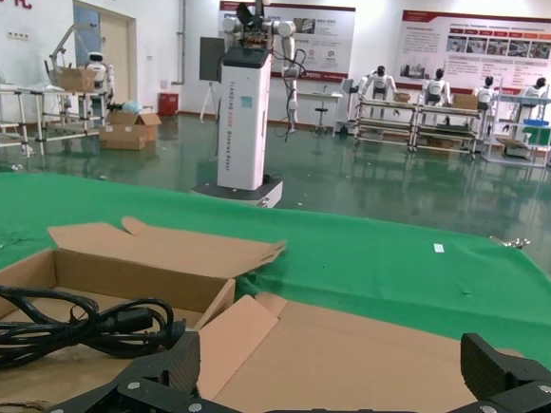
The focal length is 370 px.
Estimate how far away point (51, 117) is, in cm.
485.9
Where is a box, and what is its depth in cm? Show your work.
Pixel: (127, 130)
Edge pixels: (100, 129), (156, 132)
Span in the image = √((156 − 100)² + (132 − 129)²) = 56 px
True span ≈ 73.0 cm
Depth = focal length × true span / span in the image = 370 × 73.0 / 56 = 482.3 cm
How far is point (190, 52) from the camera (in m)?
6.96
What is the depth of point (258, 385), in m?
0.33
